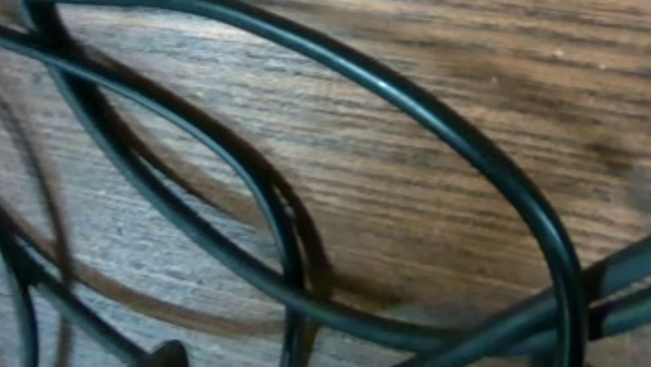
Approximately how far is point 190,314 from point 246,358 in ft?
0.045

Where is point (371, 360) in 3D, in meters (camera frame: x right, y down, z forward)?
(0.008, 0.032, 0.108)

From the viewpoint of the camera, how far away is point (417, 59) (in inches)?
3.39

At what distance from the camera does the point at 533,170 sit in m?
0.086

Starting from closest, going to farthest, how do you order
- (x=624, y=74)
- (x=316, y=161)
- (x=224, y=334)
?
(x=624, y=74) < (x=316, y=161) < (x=224, y=334)

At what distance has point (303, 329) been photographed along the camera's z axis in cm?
11.1

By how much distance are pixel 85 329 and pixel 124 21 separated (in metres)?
0.065

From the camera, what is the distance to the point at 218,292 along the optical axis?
11.5 cm

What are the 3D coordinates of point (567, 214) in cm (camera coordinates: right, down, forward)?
(3.6, 0.5, 8.7)

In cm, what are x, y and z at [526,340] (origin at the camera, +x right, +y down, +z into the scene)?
(2.8, 2.2, 8.3)

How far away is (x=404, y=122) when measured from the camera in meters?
0.090

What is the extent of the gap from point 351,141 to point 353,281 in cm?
2.5

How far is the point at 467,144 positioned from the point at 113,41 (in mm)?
62

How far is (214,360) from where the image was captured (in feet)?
0.399

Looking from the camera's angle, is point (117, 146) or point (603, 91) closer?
point (603, 91)

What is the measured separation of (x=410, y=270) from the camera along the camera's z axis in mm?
99

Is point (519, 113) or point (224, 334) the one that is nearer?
point (519, 113)

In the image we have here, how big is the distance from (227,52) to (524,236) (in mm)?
55

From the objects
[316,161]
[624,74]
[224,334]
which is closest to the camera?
[624,74]

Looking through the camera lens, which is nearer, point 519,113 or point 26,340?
point 519,113

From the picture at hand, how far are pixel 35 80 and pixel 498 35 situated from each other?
0.083 meters

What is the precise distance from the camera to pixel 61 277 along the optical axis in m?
0.128

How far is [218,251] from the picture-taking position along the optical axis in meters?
0.107
